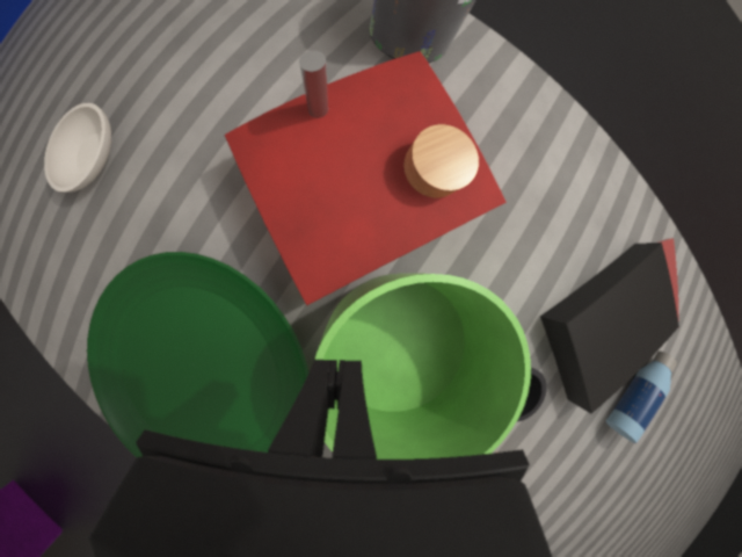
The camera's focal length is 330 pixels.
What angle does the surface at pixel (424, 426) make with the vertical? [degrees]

2

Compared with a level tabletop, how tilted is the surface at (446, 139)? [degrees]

0

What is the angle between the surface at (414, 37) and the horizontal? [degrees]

90

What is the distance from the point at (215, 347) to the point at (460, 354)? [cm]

19.8

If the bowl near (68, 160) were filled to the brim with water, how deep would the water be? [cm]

2.8

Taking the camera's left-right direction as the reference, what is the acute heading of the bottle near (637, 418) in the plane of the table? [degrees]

50

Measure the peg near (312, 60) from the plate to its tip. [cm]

5.6

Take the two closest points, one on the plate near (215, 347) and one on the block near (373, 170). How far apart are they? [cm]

2.3

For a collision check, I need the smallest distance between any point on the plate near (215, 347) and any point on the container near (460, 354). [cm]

1.0

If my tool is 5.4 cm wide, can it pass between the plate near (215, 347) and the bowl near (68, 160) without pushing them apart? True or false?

True.

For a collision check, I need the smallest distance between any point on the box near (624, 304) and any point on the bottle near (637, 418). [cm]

2.4

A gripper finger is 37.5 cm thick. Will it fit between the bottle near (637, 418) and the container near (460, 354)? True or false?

False.

